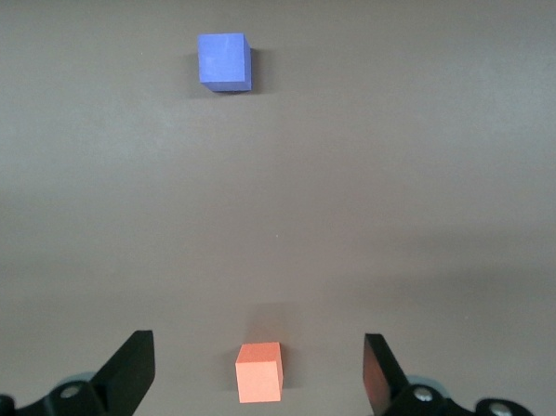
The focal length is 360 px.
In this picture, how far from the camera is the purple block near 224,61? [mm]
Approx. 463 mm
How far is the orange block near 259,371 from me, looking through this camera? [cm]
Approx. 51.6 cm
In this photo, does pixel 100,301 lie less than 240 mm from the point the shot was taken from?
No
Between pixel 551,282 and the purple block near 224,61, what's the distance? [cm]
Approx. 57.2 cm
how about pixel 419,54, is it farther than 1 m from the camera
No
